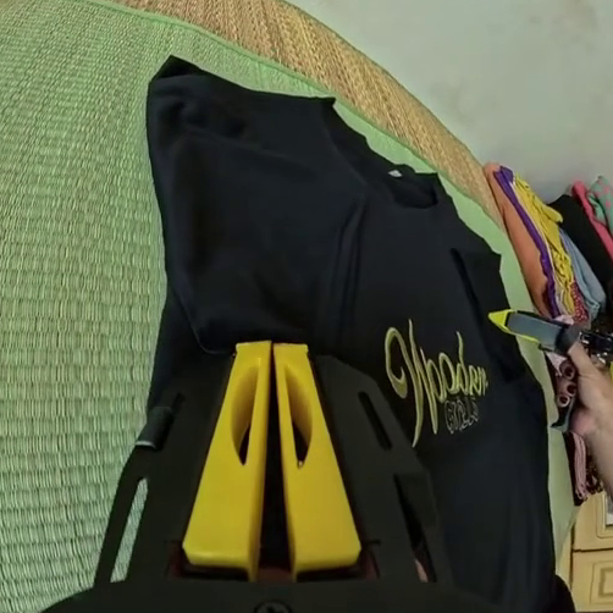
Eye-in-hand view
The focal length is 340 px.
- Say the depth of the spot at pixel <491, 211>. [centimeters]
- Maybe 77.8 cm.
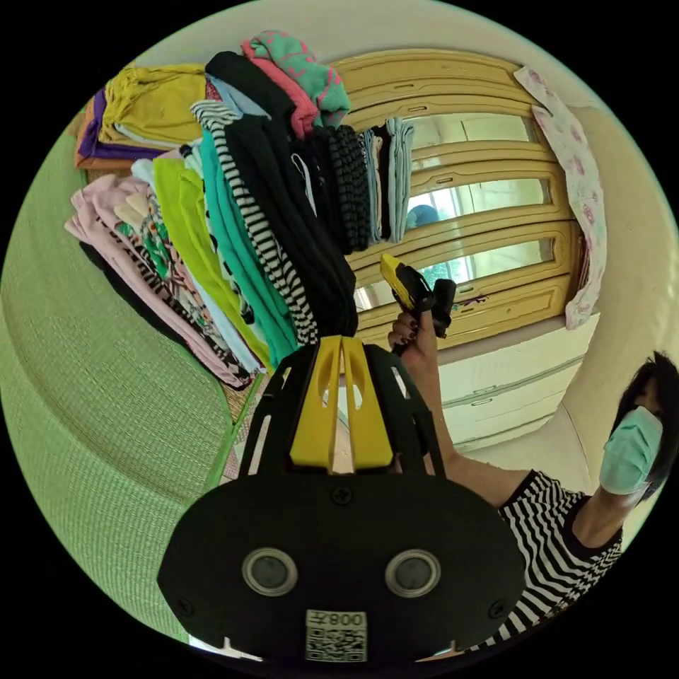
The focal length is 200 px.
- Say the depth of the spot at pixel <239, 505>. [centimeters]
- Maybe 4.1 cm.
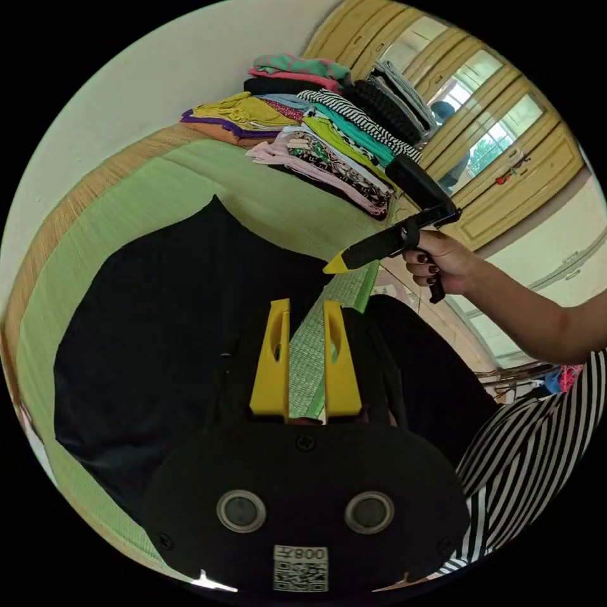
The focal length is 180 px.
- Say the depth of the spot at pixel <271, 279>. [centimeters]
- Maybe 32.4 cm.
